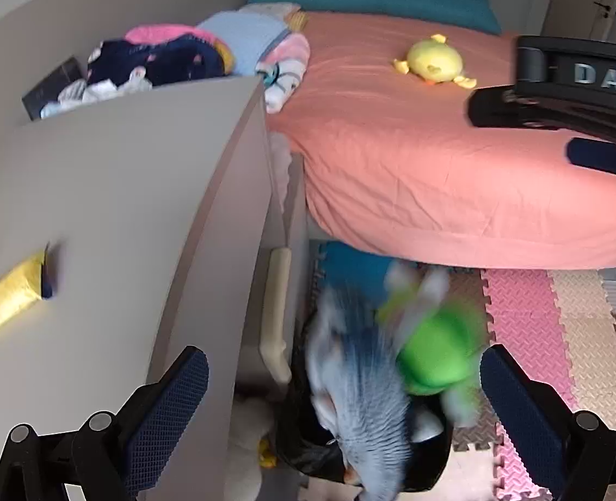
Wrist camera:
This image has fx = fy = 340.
- Please estimate how far the black bin at pixel (426, 467) lies from the beige desk at pixel (116, 200).
- 26.4 inches
- When you look at this photo, can you tell me which of the two, the surface at (332, 24) or the yellow plush at pixel (431, 61), is positioned farther away from the camera that took it?
- The surface at (332, 24)
- In the actual world, the salmon sheet at pixel (453, 151) is how far from the green-and-white plush at pixel (434, 347)?
- 23.4 inches
